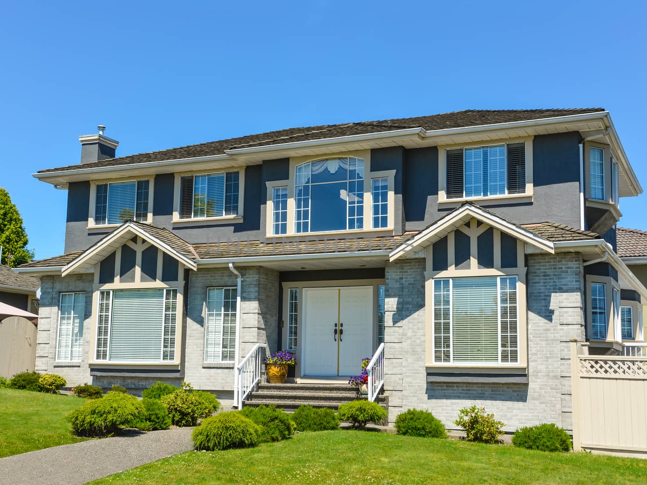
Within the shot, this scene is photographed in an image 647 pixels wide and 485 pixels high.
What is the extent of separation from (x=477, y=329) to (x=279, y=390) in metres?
5.16

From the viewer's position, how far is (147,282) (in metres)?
19.2

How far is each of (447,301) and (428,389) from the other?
6.47ft

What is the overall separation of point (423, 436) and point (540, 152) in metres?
7.16

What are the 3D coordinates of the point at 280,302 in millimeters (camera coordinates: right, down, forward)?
(-1146, 1591, 19528)

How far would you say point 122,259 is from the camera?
19474mm

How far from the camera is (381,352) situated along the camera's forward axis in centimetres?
1711

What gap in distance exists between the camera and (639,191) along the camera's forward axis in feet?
72.8

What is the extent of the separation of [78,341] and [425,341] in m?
10.0

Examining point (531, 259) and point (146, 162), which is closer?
point (531, 259)

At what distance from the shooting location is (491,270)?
15692mm

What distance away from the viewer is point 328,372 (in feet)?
62.3

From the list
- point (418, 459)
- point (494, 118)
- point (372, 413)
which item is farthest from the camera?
point (494, 118)

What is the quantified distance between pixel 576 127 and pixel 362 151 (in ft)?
16.8

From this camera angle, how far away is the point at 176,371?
18772mm

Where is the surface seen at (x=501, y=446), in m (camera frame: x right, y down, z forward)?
(3.36, 3.86, 13.90)

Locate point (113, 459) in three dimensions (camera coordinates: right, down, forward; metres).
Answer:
(-3.39, 3.50, 11.75)

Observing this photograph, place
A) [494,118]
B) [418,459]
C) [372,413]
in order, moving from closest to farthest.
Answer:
[418,459]
[372,413]
[494,118]

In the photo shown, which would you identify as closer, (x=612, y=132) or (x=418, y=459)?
(x=418, y=459)

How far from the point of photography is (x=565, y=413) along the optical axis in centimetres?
1481

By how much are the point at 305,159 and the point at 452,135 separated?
4.00 m

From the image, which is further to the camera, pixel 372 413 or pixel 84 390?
pixel 84 390

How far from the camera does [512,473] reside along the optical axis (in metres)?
11.3
